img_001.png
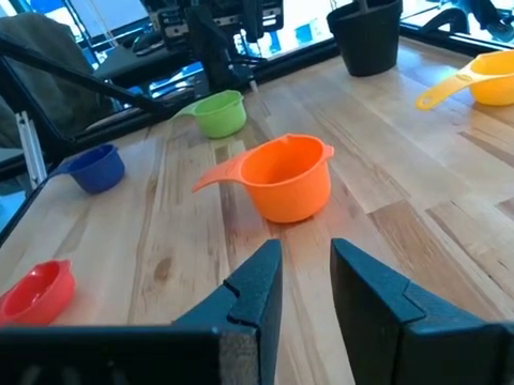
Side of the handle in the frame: right.
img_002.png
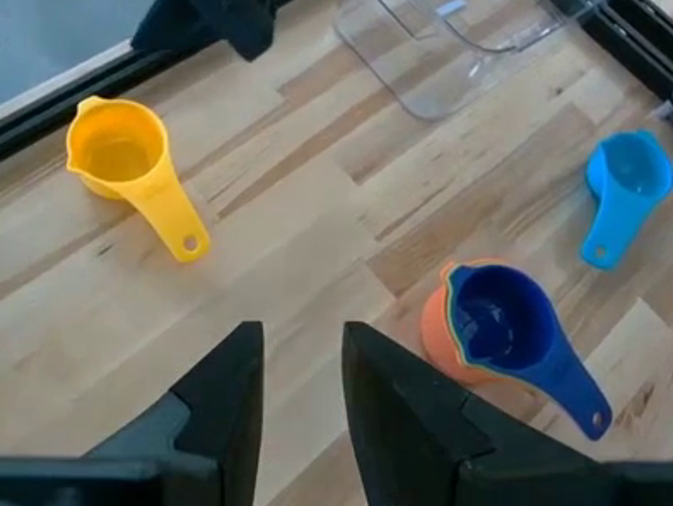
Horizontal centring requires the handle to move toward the right.
